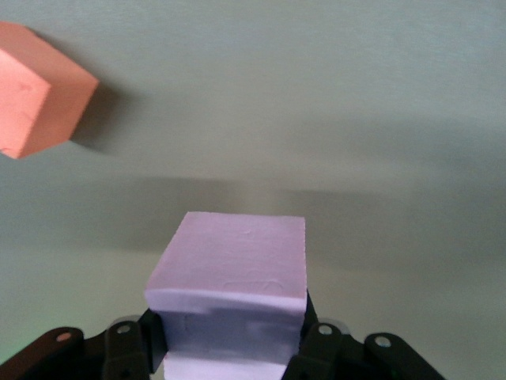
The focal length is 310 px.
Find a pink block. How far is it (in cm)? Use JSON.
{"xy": [227, 286], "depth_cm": 11.7}
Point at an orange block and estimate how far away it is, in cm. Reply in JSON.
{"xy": [46, 90], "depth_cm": 18.1}
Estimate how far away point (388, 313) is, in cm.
31.4
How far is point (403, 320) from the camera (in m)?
0.317
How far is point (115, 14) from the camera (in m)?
0.215
